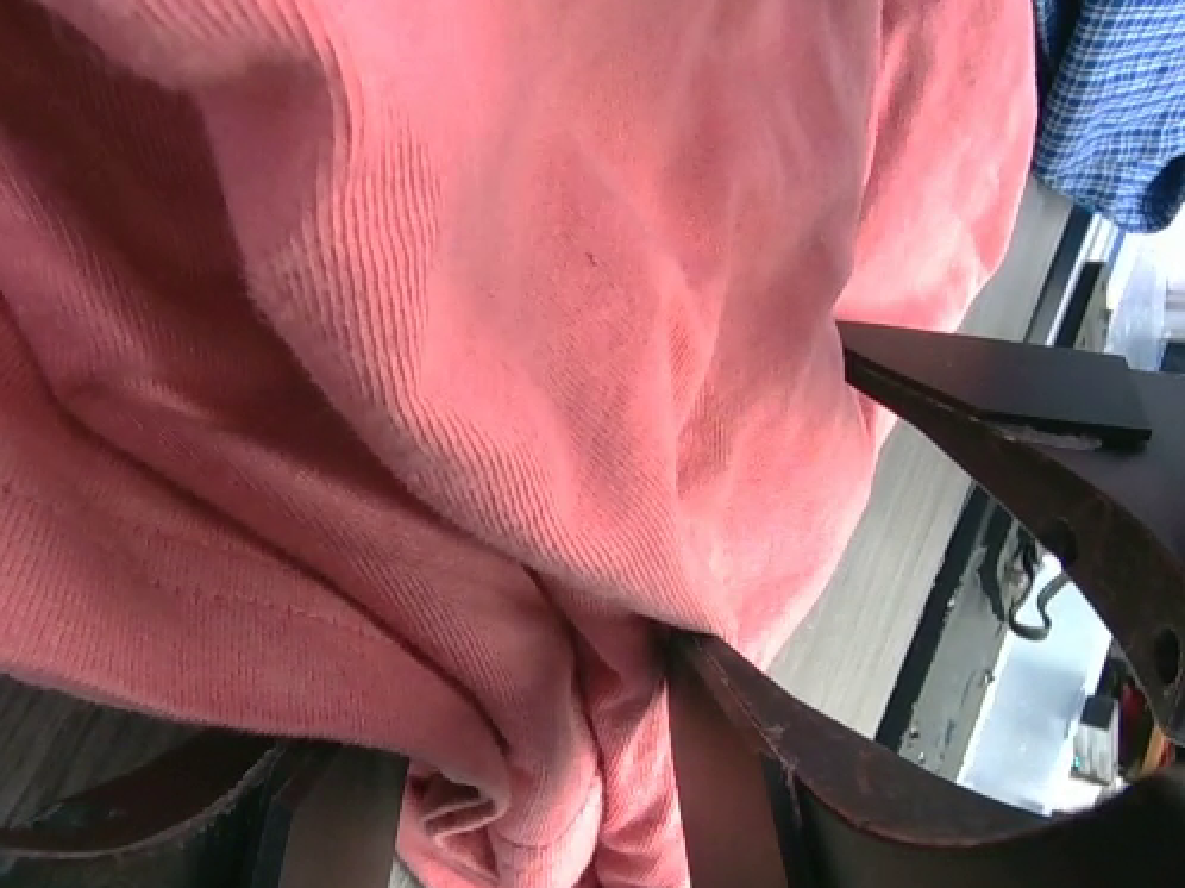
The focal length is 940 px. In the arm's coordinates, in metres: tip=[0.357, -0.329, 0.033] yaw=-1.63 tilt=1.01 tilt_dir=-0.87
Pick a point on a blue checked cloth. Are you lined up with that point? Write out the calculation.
Blue checked cloth: pixel (1162, 41)
Going straight down, the gripper lands at: (533, 638)
Offset right in the image ≈ 0.348 m
Offset up in the image ≈ 0.147 m
Image right, in the arm's axes = (cos(yaw), sin(yaw)) = (cos(-1.63), sin(-1.63)) = (-0.059, -0.998)
Image up, in the arm's axes = (-sin(yaw), cos(yaw)) = (0.998, -0.059)
Move = offset right * image right + offset up * image up = 0.348 * (-0.059, -0.998) + 0.147 * (0.998, -0.059) = (0.126, -0.356) m
Target = tip + move = (0.357, -0.329) + (0.126, -0.356) = (0.483, -0.685) m
Length of the move = sqrt(0.126^2 + (-0.356)^2) = 0.378 m
Lined up (within 0.02 m)? 0.378 >= 0.02, so no
